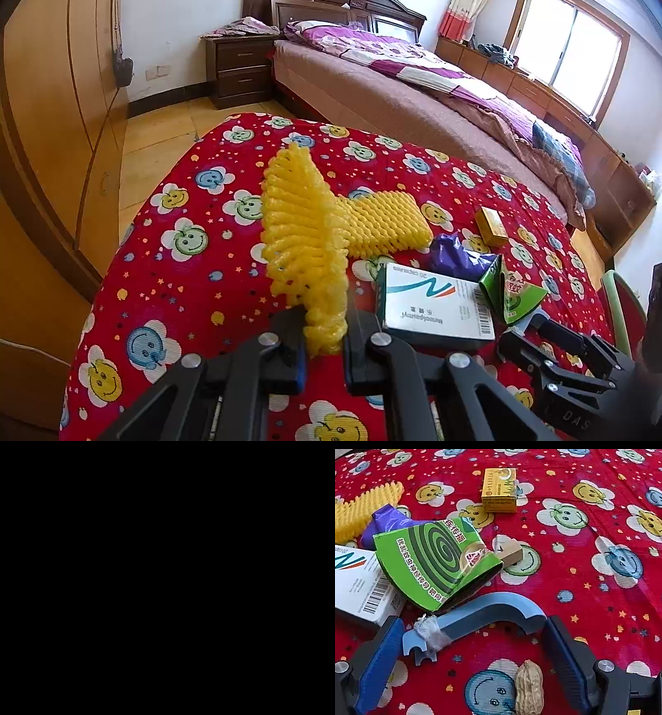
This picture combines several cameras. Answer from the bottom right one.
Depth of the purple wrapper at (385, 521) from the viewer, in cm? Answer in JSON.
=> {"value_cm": 14.8}
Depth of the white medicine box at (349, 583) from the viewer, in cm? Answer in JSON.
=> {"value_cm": 13.1}
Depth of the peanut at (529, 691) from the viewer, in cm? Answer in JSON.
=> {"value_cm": 10.1}
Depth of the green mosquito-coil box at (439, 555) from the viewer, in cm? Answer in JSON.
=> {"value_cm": 13.0}
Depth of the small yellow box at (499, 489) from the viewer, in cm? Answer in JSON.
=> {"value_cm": 17.0}
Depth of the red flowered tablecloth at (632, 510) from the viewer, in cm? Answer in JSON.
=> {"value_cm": 16.7}
